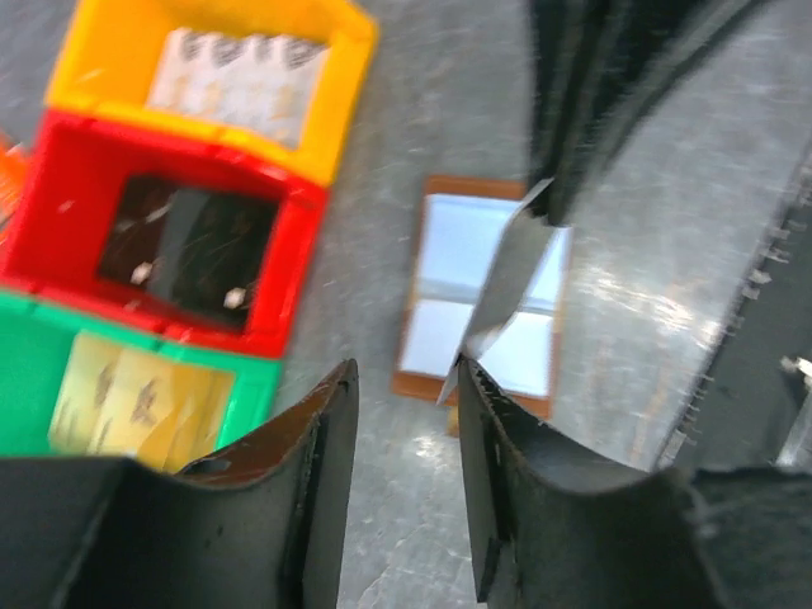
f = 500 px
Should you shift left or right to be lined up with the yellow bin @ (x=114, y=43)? Left.
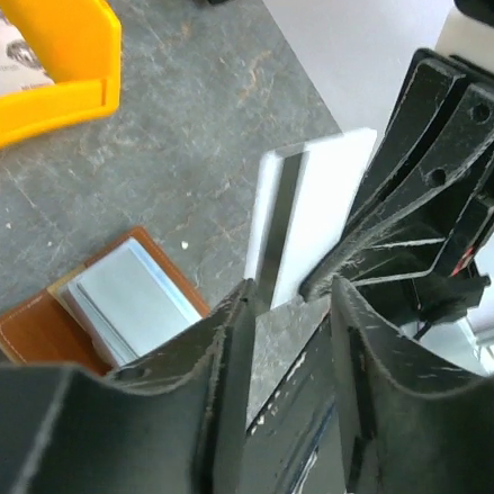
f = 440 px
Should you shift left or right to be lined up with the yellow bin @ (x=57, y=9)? Left.
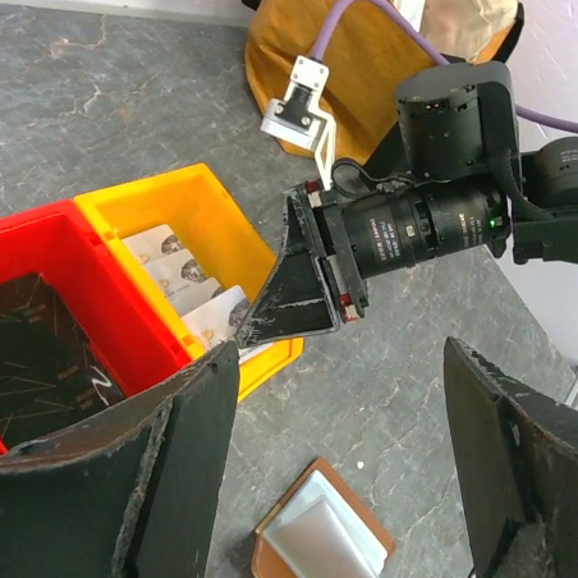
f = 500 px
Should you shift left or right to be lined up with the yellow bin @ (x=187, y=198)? Left.
